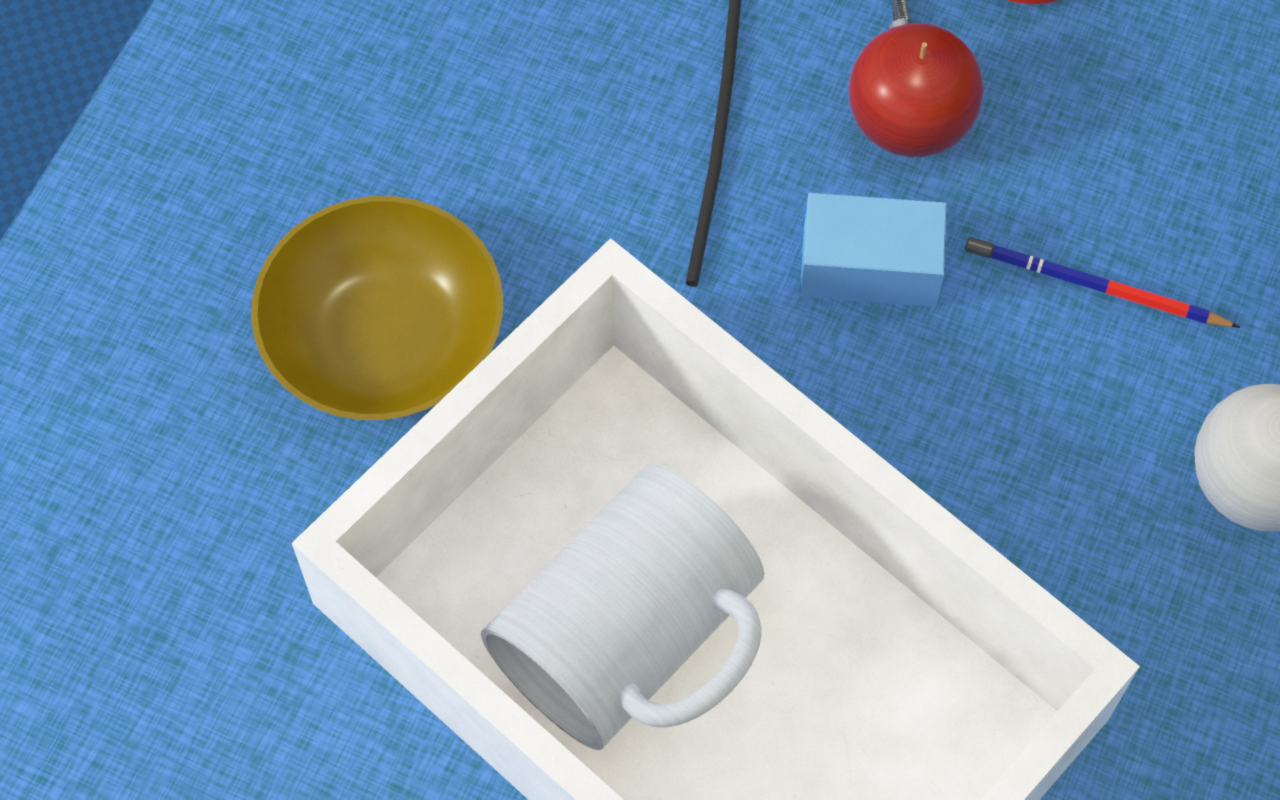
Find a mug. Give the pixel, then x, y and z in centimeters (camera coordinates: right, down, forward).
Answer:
[631,611], at (-0.4, 8.9, 102.4)

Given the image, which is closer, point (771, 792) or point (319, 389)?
point (771, 792)

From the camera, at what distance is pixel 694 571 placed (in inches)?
40.73

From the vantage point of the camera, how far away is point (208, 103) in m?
1.214

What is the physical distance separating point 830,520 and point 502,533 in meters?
0.150

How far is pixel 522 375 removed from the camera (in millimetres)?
1083

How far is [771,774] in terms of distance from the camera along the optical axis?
3.497 feet

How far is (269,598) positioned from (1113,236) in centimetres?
44.0

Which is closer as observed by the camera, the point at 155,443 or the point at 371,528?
the point at 371,528

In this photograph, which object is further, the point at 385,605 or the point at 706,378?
the point at 706,378

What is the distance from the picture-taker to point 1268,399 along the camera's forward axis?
1.077 m

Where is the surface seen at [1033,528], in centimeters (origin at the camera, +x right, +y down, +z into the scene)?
(18.1, 5.9, 111.8)

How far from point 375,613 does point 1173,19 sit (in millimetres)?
522

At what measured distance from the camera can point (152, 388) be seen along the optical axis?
114.8cm

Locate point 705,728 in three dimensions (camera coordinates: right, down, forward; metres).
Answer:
(0.029, 0.145, 1.075)

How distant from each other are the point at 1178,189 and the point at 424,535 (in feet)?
1.336

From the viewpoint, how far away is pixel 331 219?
3.786 ft

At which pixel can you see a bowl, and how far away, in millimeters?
(376,307), 1161 millimeters

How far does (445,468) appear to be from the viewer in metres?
1.083
